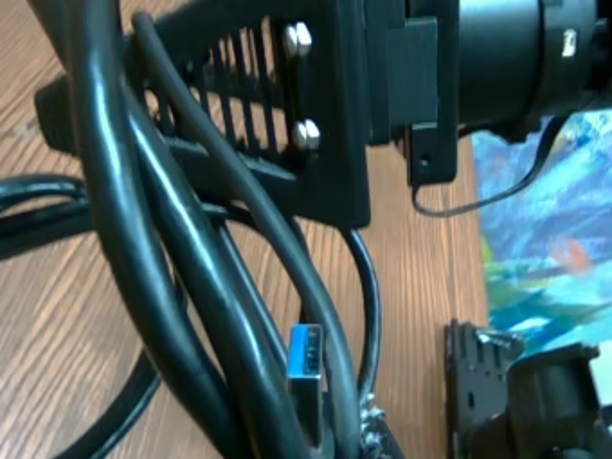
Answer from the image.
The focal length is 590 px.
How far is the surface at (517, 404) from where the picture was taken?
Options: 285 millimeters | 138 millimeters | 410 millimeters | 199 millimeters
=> 410 millimeters
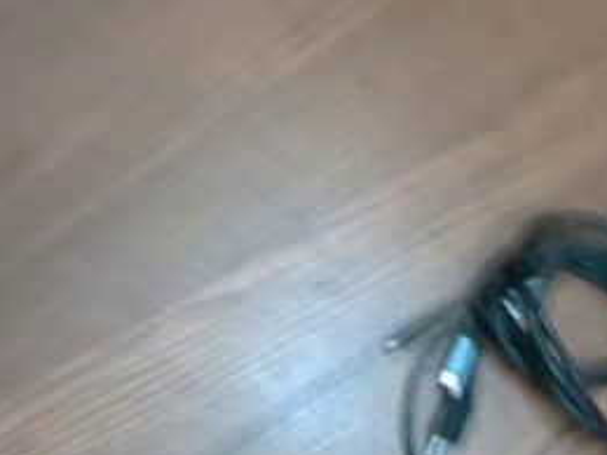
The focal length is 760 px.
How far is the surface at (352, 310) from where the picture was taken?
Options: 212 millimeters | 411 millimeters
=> 411 millimeters
